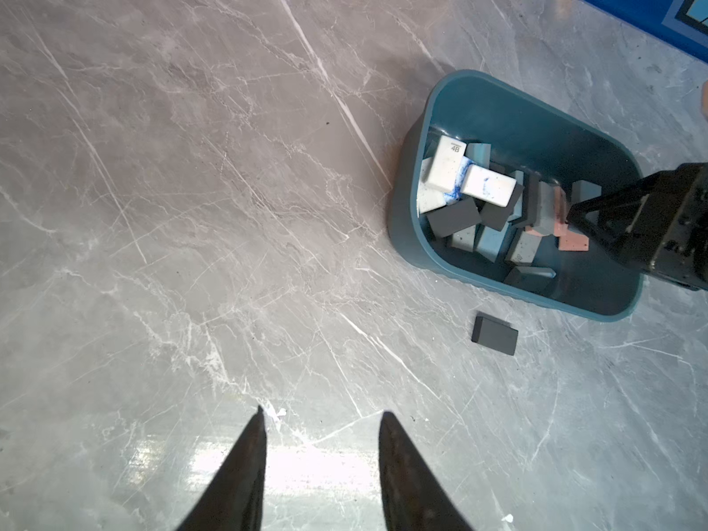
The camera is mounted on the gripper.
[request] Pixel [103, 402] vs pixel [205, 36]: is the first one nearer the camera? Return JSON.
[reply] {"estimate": true}
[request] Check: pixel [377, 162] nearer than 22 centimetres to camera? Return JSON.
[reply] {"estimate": false}
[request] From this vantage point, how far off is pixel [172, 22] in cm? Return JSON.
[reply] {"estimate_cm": 23.9}
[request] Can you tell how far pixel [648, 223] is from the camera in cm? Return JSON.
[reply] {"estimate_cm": 21.9}
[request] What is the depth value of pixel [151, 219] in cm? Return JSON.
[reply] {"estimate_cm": 22.2}
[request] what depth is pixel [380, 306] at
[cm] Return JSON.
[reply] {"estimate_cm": 28.2}
